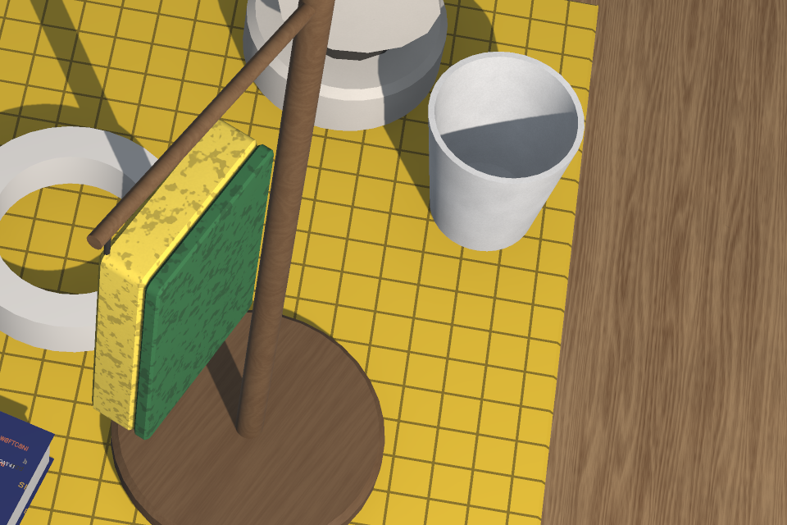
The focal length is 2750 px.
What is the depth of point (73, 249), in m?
1.320
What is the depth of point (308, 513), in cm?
124.8
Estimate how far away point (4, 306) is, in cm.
127.3
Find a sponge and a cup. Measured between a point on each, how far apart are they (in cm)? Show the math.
Sponge: at (179, 278), depth ≈ 92.9 cm
Cup: at (499, 139), depth ≈ 135.4 cm
Offset in the image plane ≈ 14.1 cm
Depth offset = 135.4 - 92.9 = 42.5 cm
Total distance = √(offset in the image plane² + depth offset²) = √(14.1² + 42.5²) = 44.8 cm
